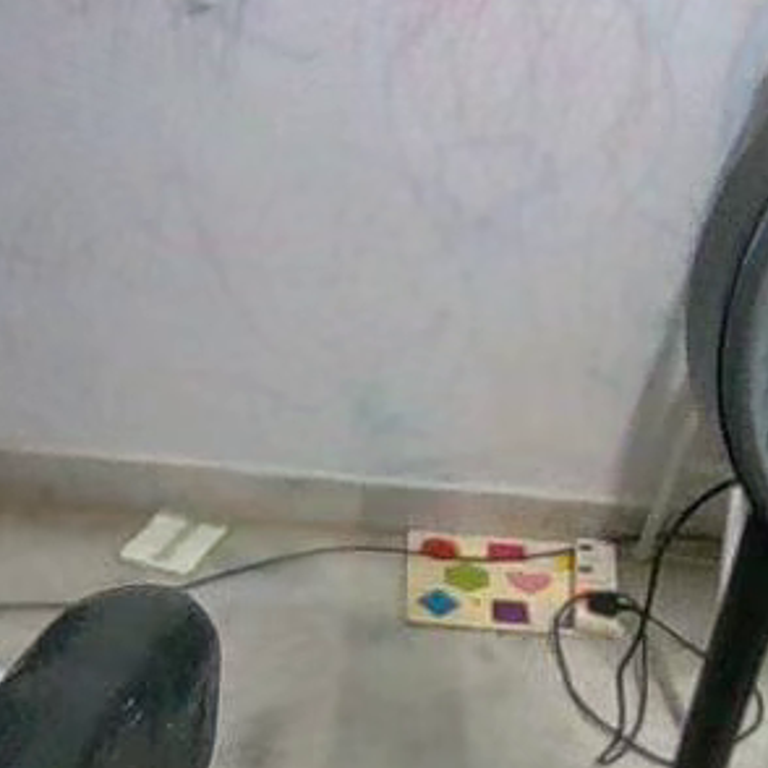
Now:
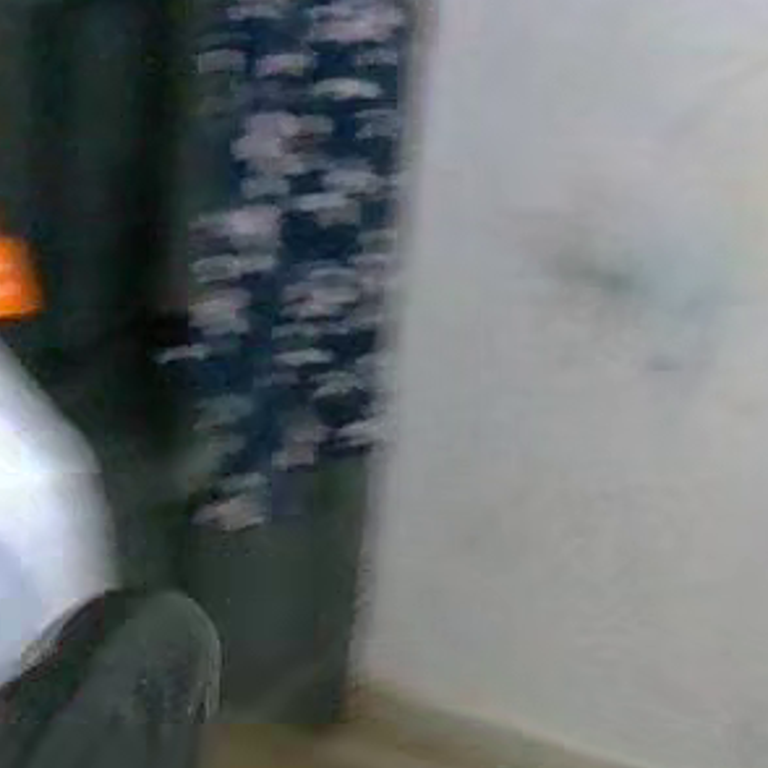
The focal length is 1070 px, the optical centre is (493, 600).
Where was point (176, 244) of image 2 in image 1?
out of view
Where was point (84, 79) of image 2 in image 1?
out of view
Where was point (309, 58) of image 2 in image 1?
out of view
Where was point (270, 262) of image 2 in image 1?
out of view
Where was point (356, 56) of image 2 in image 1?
out of view
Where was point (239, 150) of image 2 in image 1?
out of view
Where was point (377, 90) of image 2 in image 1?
out of view
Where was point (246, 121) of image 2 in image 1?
out of view
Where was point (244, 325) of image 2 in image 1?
out of view
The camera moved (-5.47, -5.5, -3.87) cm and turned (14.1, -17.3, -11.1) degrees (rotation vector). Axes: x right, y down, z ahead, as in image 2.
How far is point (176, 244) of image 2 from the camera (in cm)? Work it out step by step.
Match in image 1: out of view, so can't triangulate
Estimated depth ~ 80.1 cm
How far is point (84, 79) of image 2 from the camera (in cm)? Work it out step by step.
Match in image 1: out of view, so can't triangulate
Estimated depth ~ 79.2 cm
